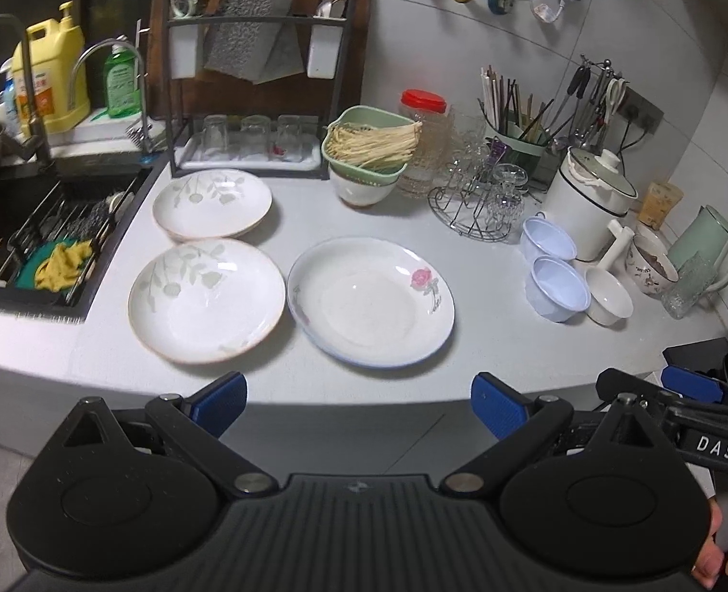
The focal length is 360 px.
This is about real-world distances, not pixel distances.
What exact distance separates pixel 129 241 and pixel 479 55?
0.743 meters

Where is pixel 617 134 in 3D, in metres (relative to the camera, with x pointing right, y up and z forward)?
(0.705, 0.444, 0.744)

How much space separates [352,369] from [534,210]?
59.3cm

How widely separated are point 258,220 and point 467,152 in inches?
15.12

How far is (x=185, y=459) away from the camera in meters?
0.069

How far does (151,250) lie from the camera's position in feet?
1.452

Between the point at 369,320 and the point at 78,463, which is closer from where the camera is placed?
the point at 78,463

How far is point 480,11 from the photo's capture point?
53.2cm

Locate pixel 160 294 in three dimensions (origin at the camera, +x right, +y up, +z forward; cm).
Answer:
(-24.4, 0.2, 38.6)

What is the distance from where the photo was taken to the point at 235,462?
0.066m

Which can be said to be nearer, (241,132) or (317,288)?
(317,288)

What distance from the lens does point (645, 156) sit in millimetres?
799

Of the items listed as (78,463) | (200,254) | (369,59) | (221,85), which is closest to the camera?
(78,463)

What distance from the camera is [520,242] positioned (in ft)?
1.985

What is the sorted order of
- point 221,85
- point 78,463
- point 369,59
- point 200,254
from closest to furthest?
point 78,463 → point 200,254 → point 221,85 → point 369,59

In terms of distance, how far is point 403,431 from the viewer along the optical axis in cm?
43.7

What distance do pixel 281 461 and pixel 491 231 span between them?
520 mm

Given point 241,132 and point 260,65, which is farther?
point 241,132

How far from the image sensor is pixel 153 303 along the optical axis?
1.223 feet

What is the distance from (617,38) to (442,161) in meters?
0.617

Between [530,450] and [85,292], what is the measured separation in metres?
0.507

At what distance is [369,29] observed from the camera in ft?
1.829

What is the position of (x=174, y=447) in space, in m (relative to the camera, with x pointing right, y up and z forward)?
(-0.045, -0.036, 0.072)
